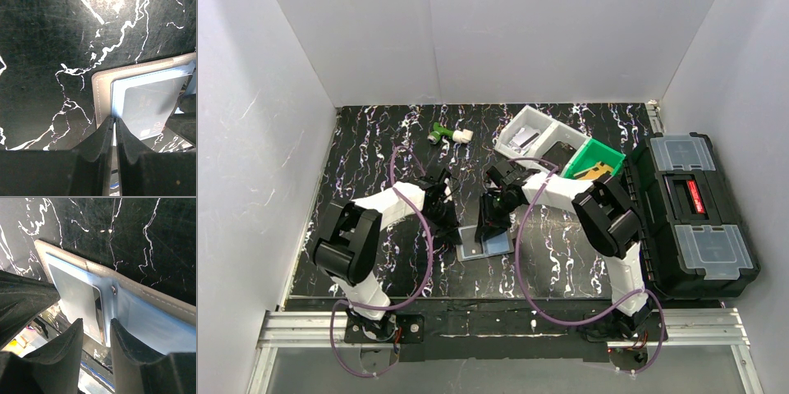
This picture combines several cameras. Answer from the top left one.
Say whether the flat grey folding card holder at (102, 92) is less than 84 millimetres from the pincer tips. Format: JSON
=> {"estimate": true}
